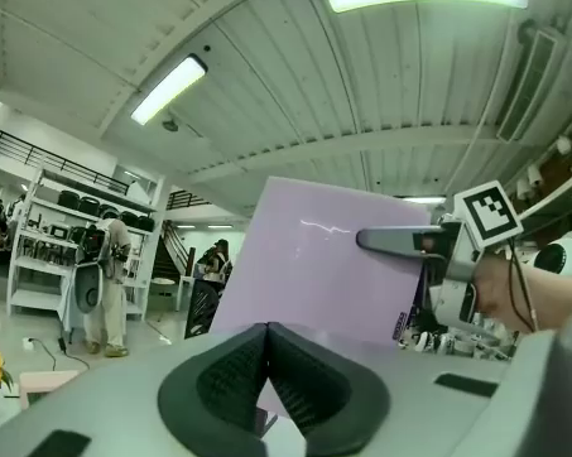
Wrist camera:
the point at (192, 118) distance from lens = 2.1 m.
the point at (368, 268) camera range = 0.2 m.
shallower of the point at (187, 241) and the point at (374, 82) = The point at (374, 82).
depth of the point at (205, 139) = 2.2 m.
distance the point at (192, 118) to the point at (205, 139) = 0.4 m.
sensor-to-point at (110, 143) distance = 2.3 m.
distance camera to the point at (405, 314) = 0.2 m.
